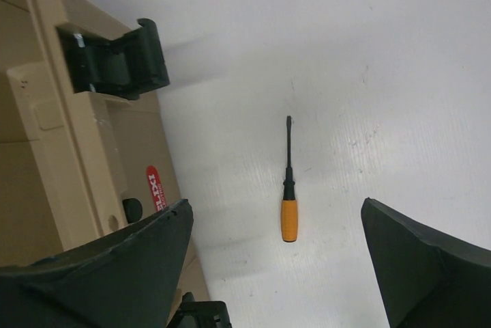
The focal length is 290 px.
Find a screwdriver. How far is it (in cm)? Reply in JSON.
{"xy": [288, 203], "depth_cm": 37.1}
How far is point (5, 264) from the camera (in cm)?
34.0
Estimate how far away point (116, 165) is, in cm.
23.2
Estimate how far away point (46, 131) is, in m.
0.401
